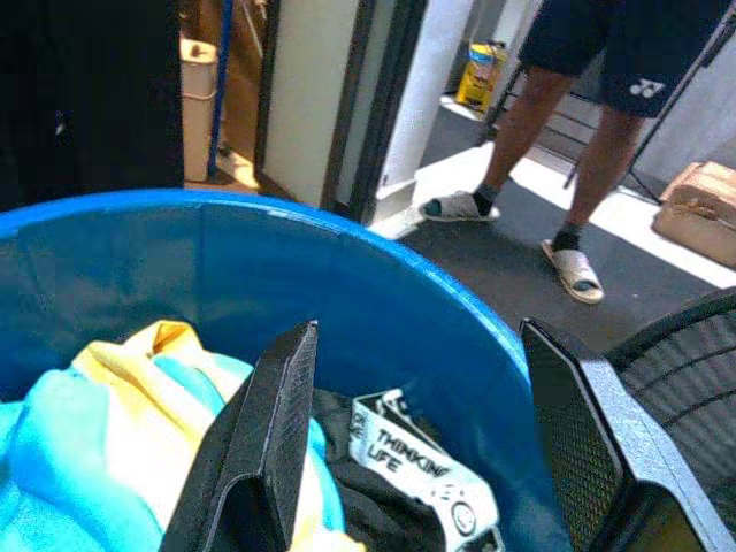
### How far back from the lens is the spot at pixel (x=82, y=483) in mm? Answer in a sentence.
The depth is 173 mm.

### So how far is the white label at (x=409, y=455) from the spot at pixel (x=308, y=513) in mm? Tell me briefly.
~84 mm

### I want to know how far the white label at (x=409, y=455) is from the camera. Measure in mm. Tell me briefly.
265 mm, roughly.

